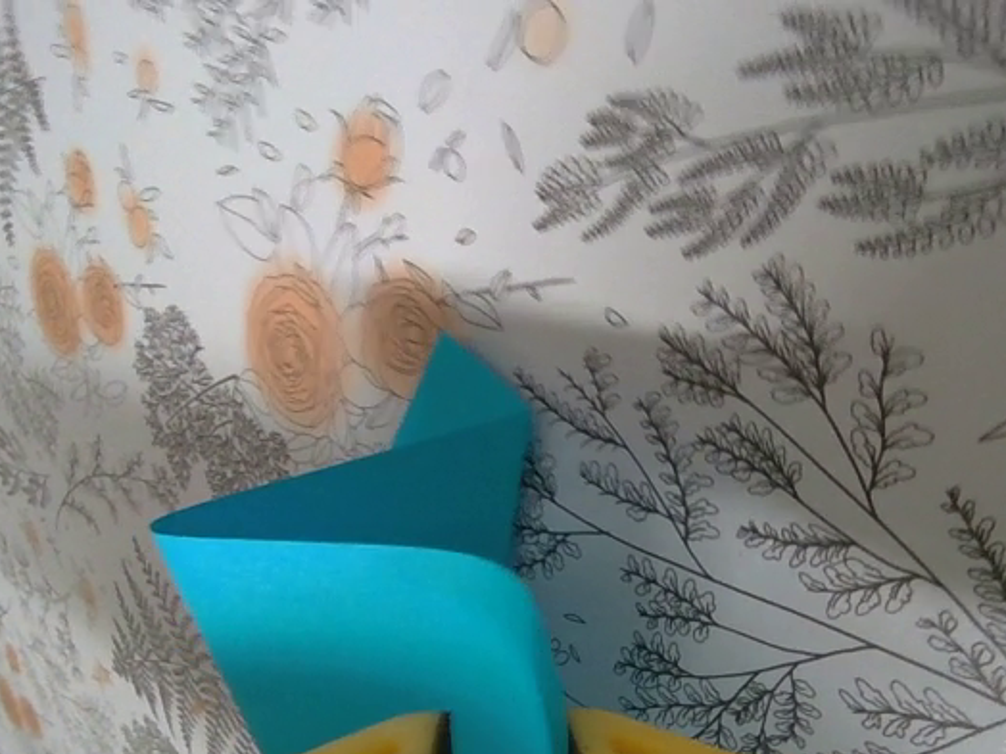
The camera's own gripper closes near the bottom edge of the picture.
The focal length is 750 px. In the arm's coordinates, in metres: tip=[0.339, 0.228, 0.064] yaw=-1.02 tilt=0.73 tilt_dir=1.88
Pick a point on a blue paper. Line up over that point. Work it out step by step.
Blue paper: at (356, 599)
Spot straight below the gripper: (697, 598)
Offset right in the picture ≈ -0.031 m
Offset up in the picture ≈ 0.010 m
Picture right, in the arm's axes = (cos(yaw), sin(yaw)) = (cos(-1.02), sin(-1.02)) = (0.523, -0.852)
Picture up, in the arm's axes = (-sin(yaw), cos(yaw)) = (0.852, 0.523)
Move = offset right * picture right + offset up * picture up = -0.031 * (0.523, -0.852) + 0.010 * (0.852, 0.523) = (-0.008, 0.032) m
Goal = tip + move = (0.339, 0.228) + (-0.008, 0.032) = (0.331, 0.260) m
Distance to move = sqrt((-0.008)^2 + 0.032^2) = 0.033 m
Lined up before the move (within 0.02 m)? 0.033 >= 0.02, so no
